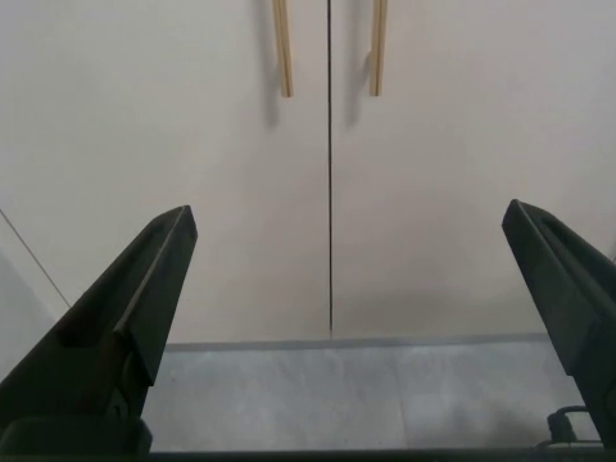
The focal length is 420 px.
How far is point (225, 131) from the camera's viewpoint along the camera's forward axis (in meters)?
0.425

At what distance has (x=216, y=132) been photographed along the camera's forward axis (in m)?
0.426

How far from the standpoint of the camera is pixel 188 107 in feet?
1.341

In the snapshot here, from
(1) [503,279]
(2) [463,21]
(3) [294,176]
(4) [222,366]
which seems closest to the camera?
(2) [463,21]

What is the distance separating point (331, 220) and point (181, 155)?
0.599ft

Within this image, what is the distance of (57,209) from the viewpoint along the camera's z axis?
502 millimetres

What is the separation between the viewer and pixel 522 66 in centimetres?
36.8

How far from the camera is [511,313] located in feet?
1.977

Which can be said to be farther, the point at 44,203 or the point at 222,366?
the point at 222,366

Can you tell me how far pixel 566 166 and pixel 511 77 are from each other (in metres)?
0.134

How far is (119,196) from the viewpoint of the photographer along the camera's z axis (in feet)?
1.600

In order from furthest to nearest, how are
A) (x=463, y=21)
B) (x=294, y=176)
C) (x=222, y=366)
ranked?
(x=222, y=366)
(x=294, y=176)
(x=463, y=21)

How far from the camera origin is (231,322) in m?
0.638

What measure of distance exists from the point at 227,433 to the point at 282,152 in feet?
1.484

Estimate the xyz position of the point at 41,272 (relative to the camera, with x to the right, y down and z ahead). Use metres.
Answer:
(-0.357, 0.056, 0.571)

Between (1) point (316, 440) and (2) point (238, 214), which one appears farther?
(1) point (316, 440)

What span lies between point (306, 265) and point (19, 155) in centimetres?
34.0

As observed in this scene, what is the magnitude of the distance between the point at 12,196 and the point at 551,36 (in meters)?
0.574

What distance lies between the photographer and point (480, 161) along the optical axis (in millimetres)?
442

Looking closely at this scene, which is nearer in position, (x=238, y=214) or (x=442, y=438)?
(x=238, y=214)

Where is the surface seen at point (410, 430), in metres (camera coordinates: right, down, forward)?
(0.156, 0.306, 0.635)

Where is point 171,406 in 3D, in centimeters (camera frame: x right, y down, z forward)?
(-21.7, 27.9, 67.0)

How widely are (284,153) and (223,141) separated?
62 millimetres
